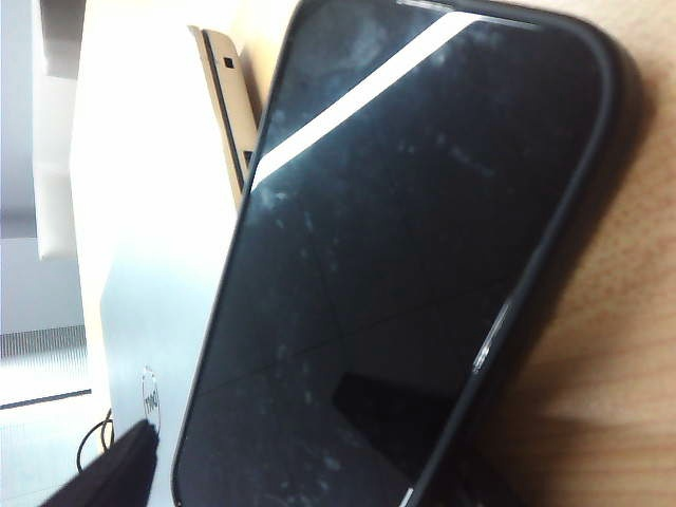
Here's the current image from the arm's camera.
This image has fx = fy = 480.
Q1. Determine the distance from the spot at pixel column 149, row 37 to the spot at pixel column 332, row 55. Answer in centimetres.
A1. 25.6 centimetres.

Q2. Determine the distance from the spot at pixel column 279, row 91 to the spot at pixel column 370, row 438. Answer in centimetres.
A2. 8.0 centimetres.

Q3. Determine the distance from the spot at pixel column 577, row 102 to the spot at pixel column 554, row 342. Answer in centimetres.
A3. 4.0 centimetres.

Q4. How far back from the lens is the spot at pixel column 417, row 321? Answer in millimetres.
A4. 84 millimetres.

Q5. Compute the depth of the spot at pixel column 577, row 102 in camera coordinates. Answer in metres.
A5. 0.064 metres.

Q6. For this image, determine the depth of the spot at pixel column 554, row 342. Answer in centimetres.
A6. 8.2 centimetres.

